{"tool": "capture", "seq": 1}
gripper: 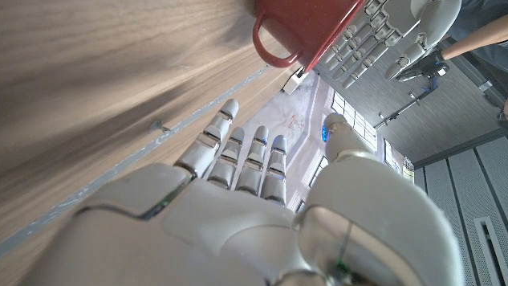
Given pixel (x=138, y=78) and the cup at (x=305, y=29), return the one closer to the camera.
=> Should be pixel (x=138, y=78).
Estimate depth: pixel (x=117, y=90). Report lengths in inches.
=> Depth: 4.7 inches.
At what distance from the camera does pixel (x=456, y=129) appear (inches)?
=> 68.0 inches from the camera.
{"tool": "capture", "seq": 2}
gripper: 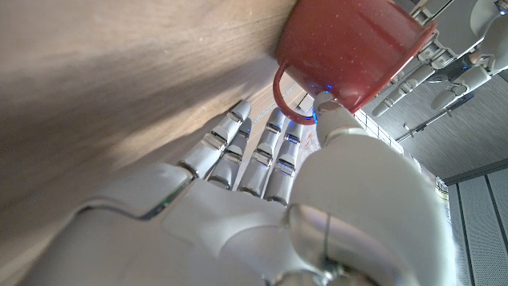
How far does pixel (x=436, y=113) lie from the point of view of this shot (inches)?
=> 65.5 inches or so.
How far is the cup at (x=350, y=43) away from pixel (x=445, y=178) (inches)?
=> Looks like 106.0 inches.
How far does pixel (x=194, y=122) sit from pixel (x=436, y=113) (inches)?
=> ~92.6 inches
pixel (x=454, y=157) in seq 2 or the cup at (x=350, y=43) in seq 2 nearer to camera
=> That's the cup at (x=350, y=43) in seq 2.
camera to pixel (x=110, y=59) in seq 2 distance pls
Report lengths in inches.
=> About 2.2 inches.
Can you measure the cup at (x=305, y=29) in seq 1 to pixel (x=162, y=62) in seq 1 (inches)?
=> Close to 5.0 inches.
